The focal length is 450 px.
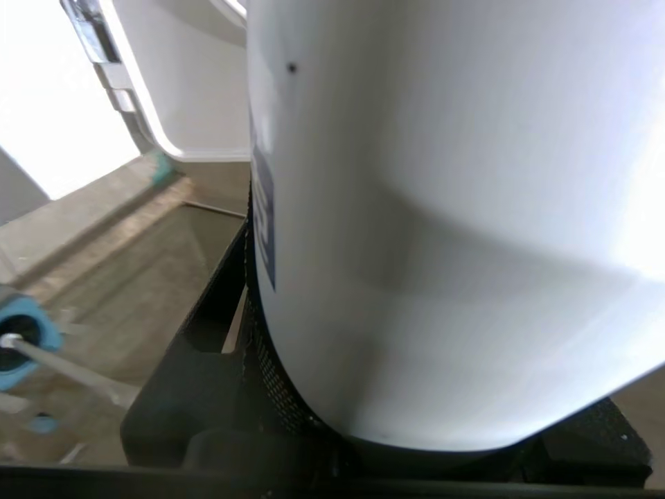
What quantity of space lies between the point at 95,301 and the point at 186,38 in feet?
2.22

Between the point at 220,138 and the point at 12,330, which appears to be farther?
the point at 12,330

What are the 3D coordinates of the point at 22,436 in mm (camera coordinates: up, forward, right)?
(-232, 533, -384)

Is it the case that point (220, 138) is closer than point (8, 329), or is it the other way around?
point (220, 138)

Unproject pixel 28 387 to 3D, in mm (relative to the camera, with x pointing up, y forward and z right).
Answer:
(-188, 590, -417)

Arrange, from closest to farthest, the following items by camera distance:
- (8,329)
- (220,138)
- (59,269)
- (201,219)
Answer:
(220,138)
(8,329)
(59,269)
(201,219)

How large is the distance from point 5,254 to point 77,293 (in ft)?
0.41

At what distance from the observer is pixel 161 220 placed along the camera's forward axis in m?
0.92

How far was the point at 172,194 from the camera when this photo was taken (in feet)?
3.10

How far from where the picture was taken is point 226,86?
320 millimetres

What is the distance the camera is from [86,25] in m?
0.33

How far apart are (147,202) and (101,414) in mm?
475

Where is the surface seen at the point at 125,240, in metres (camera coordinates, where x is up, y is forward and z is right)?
(0.017, 0.842, -0.401)

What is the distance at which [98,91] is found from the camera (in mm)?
357

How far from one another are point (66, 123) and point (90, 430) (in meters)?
0.38

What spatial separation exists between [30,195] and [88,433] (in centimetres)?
33.4

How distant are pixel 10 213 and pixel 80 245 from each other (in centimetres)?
51.7

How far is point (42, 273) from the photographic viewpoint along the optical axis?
733mm

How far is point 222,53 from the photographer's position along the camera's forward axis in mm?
303

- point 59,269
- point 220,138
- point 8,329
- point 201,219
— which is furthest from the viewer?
point 201,219

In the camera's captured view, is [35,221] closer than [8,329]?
No

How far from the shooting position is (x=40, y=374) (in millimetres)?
605

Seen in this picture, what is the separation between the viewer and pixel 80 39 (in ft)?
1.10
